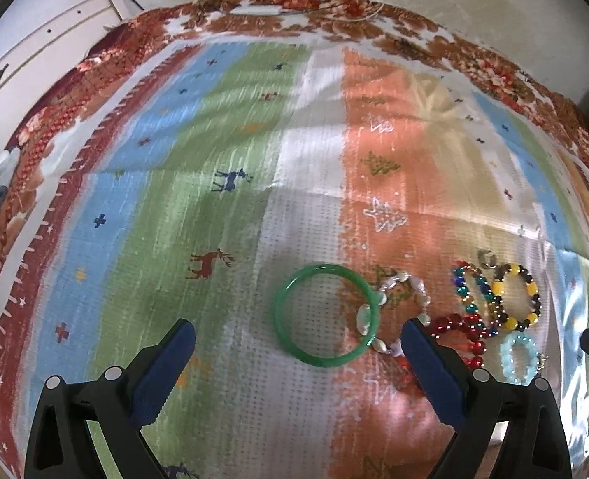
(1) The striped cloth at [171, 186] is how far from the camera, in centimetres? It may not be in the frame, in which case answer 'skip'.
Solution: 21.3
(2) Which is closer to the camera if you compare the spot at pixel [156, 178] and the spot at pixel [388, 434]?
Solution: spot at pixel [388, 434]
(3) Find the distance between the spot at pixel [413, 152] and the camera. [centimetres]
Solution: 26.0
